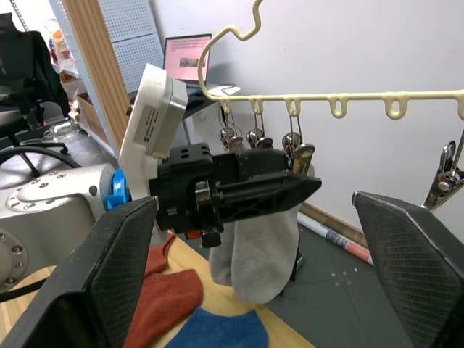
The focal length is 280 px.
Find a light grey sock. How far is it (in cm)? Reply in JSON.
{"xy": [266, 239], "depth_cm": 28.8}
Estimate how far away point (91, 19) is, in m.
0.40
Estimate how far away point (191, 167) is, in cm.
18.0
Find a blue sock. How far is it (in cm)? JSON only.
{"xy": [206, 330], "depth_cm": 32.8}
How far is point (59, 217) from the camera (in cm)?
17.9
